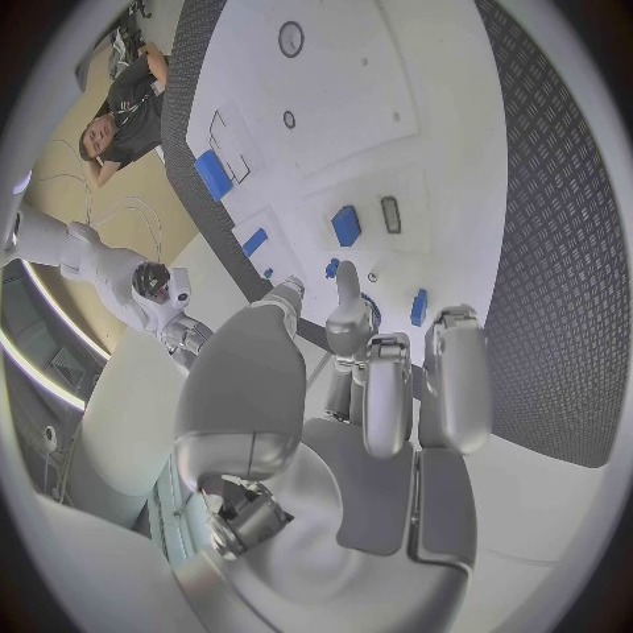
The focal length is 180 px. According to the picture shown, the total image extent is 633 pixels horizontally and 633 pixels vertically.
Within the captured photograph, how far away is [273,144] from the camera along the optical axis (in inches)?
5.16

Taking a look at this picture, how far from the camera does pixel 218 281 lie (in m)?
1.348

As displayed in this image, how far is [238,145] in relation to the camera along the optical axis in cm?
13.4

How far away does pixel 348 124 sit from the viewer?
0.084 metres

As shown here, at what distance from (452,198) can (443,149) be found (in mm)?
25

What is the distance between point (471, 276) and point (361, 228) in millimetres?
92

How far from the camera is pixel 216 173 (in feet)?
0.622

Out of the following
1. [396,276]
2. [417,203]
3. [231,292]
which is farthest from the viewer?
[231,292]

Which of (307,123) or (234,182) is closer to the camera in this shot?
(307,123)

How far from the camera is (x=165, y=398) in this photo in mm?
1023

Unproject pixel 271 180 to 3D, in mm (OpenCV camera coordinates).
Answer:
(-53, -124, 168)

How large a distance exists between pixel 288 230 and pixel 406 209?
0.500 ft

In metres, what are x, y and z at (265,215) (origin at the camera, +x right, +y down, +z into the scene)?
(-0.069, -0.107, 0.205)

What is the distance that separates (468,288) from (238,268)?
537mm

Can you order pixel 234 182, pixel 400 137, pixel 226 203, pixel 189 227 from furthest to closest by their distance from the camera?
pixel 189 227 > pixel 226 203 > pixel 234 182 > pixel 400 137

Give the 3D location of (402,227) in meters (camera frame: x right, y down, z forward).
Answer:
(0.060, -0.054, 0.113)

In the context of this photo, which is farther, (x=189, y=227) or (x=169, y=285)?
(x=189, y=227)

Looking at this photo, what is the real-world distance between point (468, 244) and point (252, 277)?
0.468m

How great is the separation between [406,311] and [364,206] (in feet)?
0.332

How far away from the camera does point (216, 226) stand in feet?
1.249

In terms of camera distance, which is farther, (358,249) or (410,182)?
(358,249)

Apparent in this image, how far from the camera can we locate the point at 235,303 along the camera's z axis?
4.884 feet

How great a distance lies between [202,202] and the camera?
34.1cm
